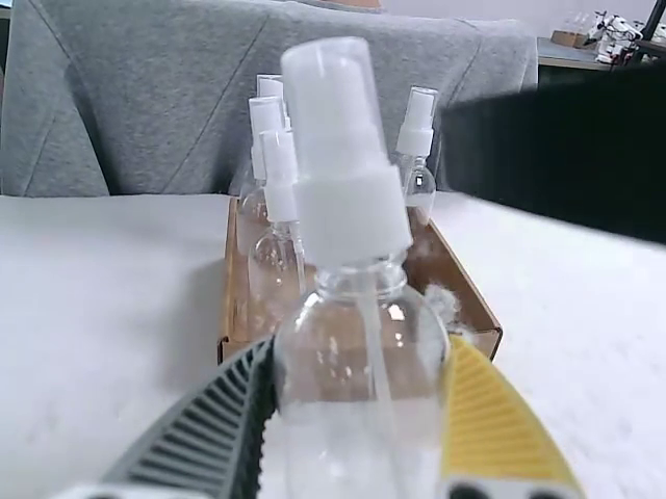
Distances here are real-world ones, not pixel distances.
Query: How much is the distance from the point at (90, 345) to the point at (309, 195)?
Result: 28.7cm
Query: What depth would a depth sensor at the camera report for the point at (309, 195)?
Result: 9.8cm
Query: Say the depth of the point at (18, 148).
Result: 46.8cm
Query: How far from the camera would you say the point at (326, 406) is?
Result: 10.9cm
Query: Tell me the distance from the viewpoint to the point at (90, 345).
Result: 32.3cm
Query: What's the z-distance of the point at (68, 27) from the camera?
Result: 41.3cm
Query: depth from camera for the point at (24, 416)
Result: 27.2cm
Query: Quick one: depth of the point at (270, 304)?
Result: 27.7cm
